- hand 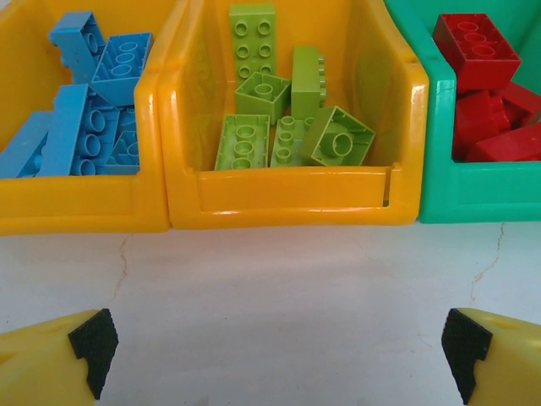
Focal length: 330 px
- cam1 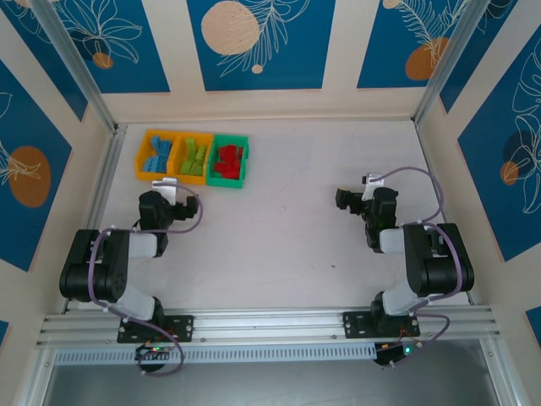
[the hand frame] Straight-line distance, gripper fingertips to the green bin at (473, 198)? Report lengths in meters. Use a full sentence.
The distance separating the green bin at (473, 198) from the fingertips is 0.116 m.
